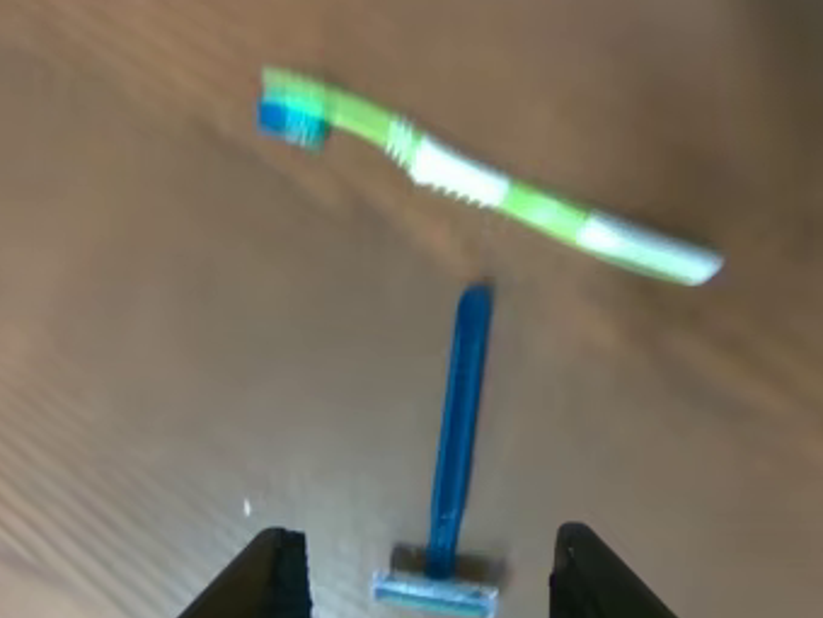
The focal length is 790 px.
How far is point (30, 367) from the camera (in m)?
0.317
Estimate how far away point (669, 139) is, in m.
0.298
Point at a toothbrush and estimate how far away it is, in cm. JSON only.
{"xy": [308, 107], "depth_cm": 31.2}
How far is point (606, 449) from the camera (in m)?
0.285
